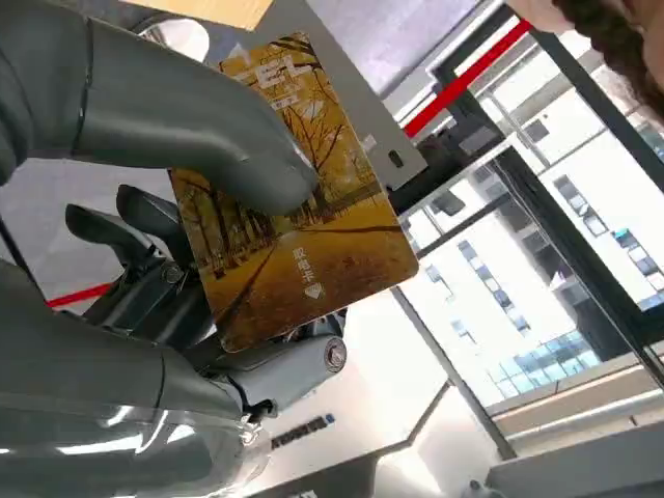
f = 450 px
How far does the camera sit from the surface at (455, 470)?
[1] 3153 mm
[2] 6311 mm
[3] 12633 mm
[1]
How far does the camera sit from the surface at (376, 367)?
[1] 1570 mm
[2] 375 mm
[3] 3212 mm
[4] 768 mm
[3]
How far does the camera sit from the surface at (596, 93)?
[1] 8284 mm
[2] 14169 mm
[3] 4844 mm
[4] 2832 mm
[4]
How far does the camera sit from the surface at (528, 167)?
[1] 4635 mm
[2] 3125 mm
[2]
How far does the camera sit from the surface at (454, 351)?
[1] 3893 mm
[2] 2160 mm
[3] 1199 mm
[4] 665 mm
[1]
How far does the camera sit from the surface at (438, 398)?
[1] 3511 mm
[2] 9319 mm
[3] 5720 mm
[1]
